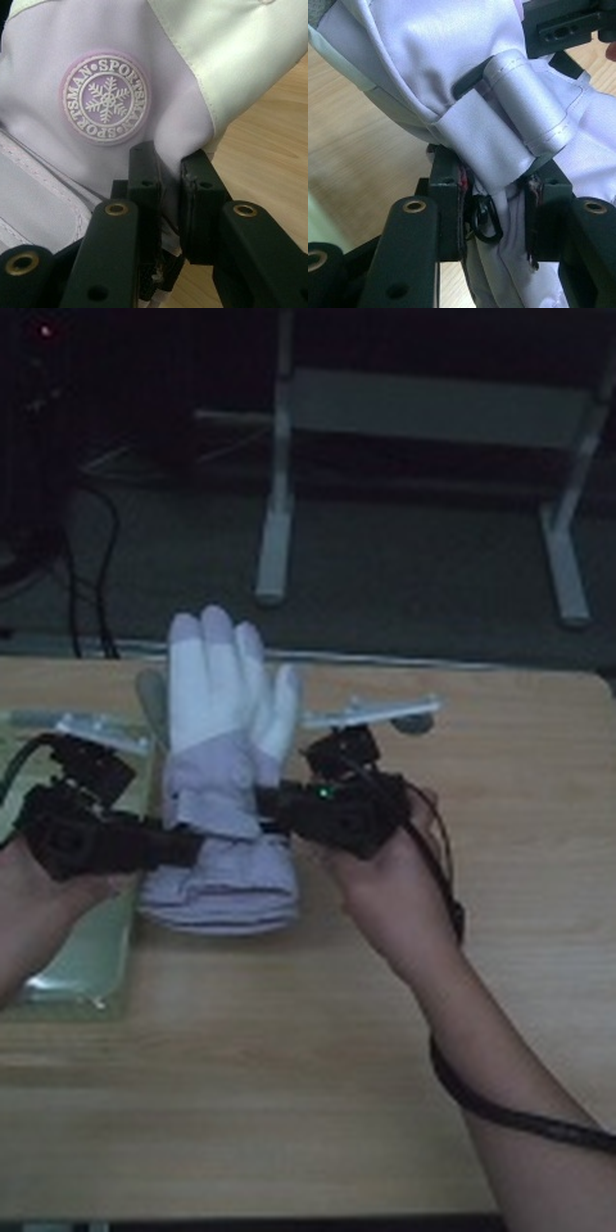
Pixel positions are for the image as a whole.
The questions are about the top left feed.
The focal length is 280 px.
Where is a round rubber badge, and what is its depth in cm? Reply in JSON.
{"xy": [104, 98], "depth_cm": 8.1}
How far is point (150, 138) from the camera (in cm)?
9.3
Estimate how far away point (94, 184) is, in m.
0.087
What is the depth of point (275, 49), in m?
0.082
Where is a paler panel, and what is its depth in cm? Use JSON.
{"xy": [239, 59], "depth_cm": 8.1}
